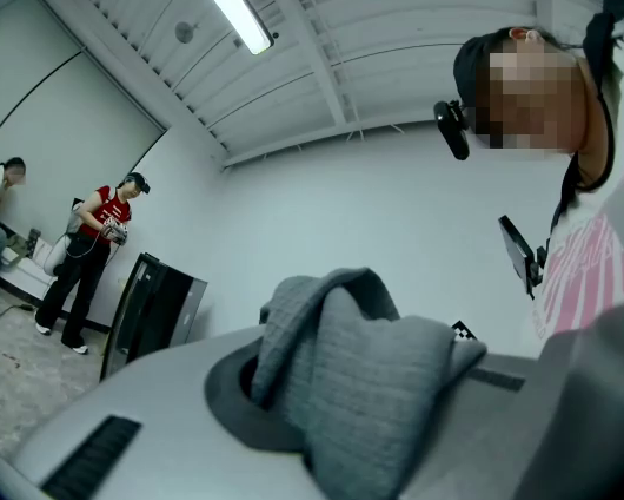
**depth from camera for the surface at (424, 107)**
I'd estimate 103.2 cm.

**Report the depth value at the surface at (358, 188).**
Its depth is about 117.8 cm.

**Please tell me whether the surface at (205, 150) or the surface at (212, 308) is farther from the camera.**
That would be the surface at (205, 150).

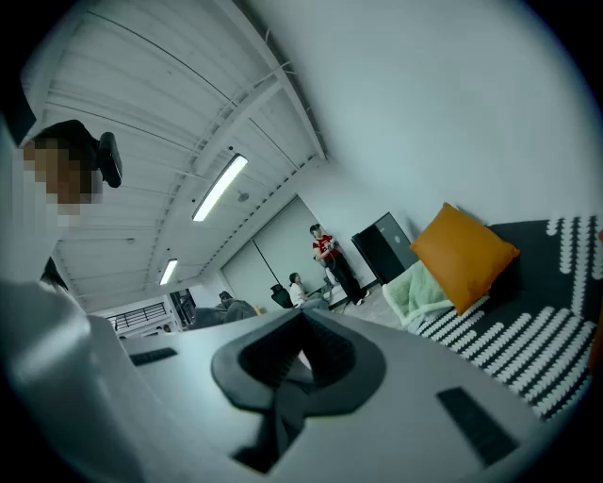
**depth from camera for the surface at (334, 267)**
I'd estimate 220.0 cm.

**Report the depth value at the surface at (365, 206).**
Its depth is about 220.1 cm.

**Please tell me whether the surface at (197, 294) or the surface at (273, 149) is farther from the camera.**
That would be the surface at (197, 294).

